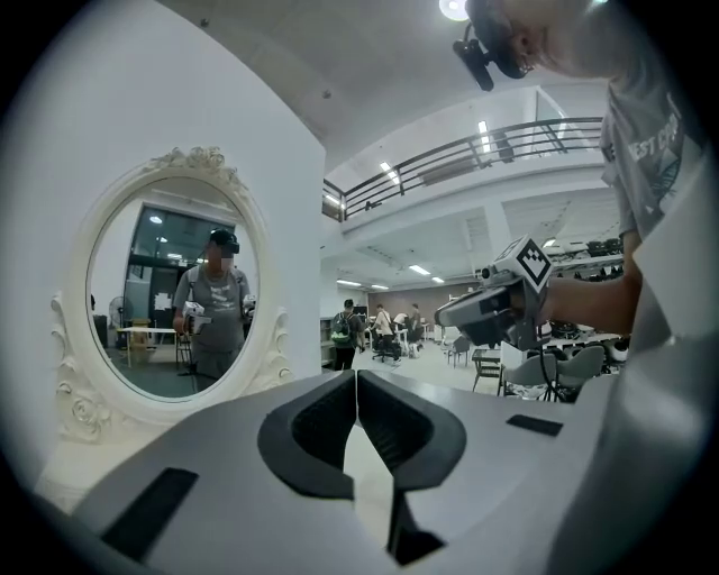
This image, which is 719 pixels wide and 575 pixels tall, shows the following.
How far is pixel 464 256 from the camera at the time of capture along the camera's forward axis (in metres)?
3.656

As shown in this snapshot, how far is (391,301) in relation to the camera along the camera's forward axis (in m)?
5.033

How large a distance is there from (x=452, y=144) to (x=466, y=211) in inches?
52.00

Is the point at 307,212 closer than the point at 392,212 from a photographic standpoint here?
Yes

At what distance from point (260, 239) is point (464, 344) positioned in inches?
167.88

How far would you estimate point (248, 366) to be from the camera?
0.365 m

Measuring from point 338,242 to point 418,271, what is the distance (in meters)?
2.410

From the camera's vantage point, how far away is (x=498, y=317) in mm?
208

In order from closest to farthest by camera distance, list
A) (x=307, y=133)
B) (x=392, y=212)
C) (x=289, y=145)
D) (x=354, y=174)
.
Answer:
1. (x=289, y=145)
2. (x=307, y=133)
3. (x=392, y=212)
4. (x=354, y=174)

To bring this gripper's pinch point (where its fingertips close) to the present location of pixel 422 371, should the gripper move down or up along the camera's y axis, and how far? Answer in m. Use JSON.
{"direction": "down", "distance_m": 1.779}

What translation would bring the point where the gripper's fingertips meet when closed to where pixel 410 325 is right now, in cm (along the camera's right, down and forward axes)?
(162.0, 109.6, 489.9)

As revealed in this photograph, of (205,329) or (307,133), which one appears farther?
(307,133)

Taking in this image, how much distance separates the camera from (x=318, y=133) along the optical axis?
11.423 ft

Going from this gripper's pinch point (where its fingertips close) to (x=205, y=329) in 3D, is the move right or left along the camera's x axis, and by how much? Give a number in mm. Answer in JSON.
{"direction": "left", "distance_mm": 386}

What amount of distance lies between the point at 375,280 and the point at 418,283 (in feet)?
4.495

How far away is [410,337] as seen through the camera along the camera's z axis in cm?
500.7

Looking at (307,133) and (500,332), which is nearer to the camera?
(500,332)

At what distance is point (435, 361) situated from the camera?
12.864ft

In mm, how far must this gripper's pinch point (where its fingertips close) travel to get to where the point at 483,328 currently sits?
226

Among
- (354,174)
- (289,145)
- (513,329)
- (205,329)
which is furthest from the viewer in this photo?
(354,174)

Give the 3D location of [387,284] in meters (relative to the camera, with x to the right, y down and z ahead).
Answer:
(0.870, -0.091, 4.950)

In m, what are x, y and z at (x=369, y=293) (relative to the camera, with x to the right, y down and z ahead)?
(0.355, 0.182, 5.190)

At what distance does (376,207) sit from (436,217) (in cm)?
100.3

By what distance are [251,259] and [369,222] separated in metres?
2.572

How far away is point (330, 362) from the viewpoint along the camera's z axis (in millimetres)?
3477

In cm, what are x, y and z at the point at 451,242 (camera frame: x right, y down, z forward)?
(183.5, -90.0, 302.6)

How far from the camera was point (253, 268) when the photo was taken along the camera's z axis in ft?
1.414
